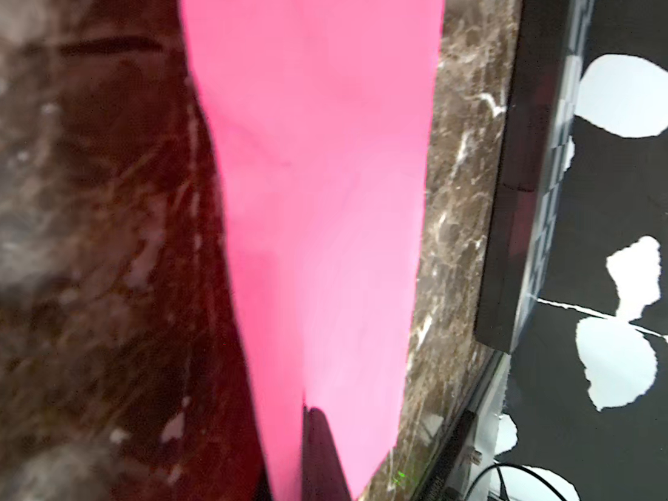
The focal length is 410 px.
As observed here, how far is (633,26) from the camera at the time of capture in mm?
418

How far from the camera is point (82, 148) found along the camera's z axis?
0.06 m

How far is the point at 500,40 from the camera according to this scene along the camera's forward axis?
24.2cm

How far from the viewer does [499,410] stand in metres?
0.56

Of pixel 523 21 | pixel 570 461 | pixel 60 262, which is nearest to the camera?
pixel 60 262

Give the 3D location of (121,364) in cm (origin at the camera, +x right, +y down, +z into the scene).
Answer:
(-3.8, 1.8, 7.1)

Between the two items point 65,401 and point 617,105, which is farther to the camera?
point 617,105

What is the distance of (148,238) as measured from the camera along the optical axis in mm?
69

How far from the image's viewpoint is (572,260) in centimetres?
51.0

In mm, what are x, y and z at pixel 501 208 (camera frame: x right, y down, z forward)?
(119, -30, 309)

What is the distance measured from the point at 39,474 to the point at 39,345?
0.80 inches

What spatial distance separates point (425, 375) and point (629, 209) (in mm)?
358

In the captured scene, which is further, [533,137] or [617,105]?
[617,105]

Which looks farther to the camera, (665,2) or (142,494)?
(665,2)

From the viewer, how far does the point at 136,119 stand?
0.06 m

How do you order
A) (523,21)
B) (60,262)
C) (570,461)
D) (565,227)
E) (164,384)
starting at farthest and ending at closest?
(570,461) > (565,227) > (523,21) > (164,384) > (60,262)

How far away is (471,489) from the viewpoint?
76mm

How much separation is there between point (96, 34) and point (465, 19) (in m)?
0.18

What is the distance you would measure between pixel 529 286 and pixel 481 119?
15.4 cm

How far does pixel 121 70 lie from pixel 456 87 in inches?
6.69

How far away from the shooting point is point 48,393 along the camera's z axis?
61 mm

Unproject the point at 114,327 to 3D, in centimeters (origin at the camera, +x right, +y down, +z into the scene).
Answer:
(-3.8, 1.2, 6.8)

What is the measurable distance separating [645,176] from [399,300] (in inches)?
16.06
